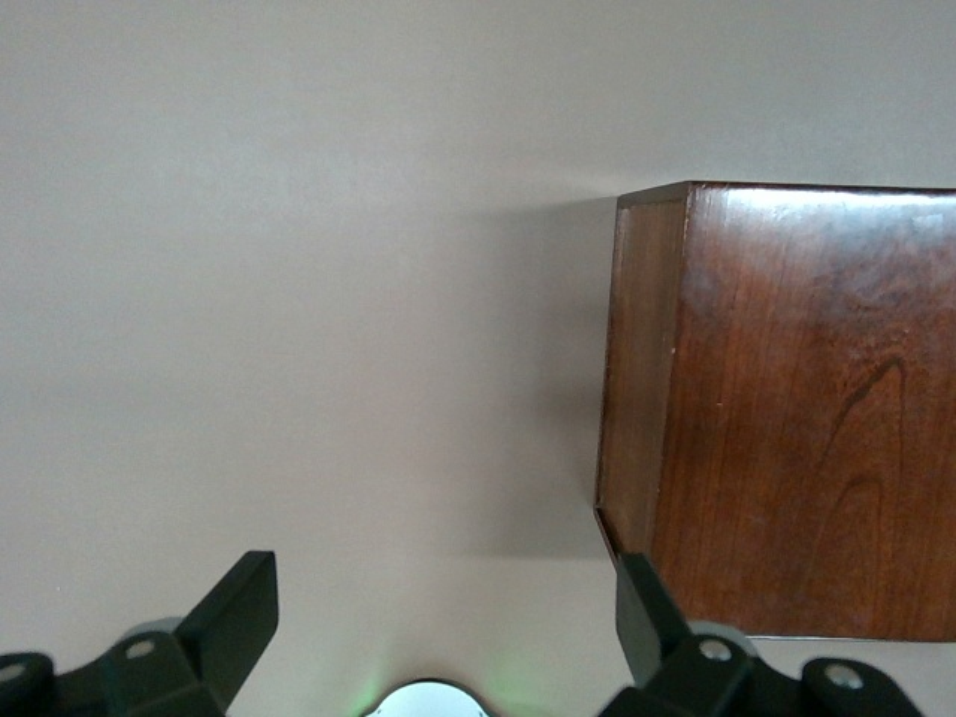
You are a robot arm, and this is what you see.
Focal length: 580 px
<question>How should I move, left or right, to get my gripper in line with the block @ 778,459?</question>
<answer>right</answer>
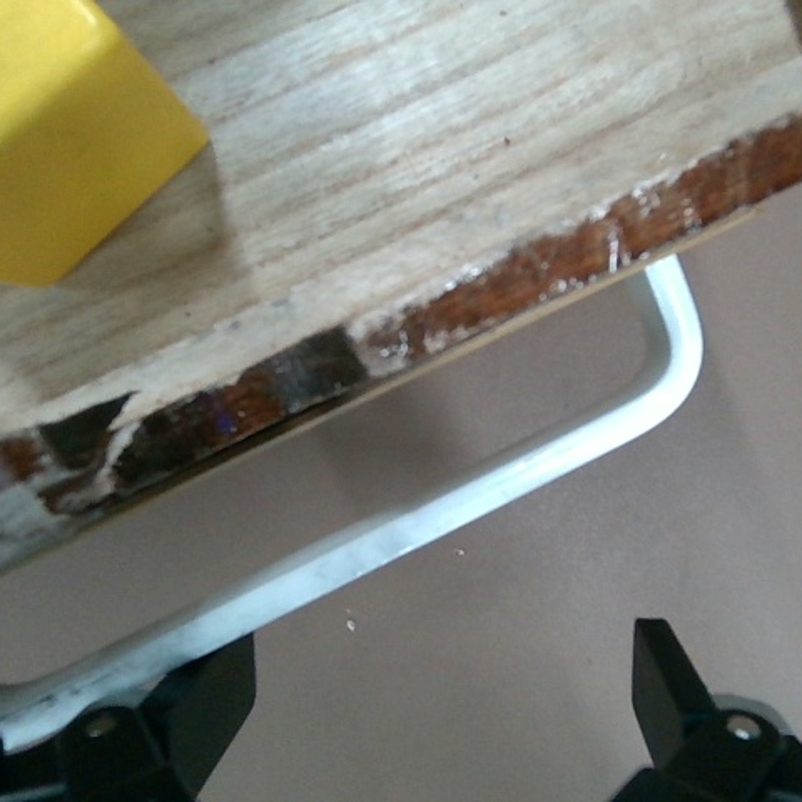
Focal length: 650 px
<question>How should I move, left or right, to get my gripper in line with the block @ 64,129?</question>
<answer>left</answer>
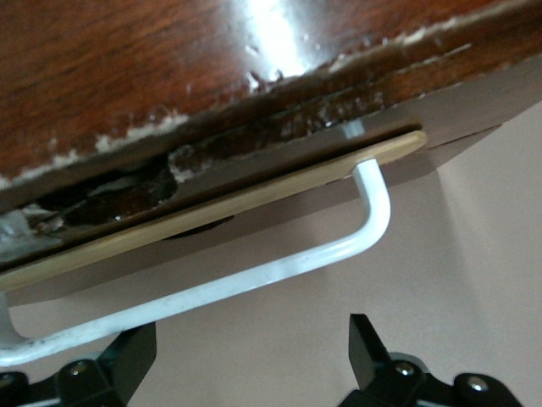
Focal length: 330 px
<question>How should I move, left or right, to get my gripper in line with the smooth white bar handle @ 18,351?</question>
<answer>left</answer>
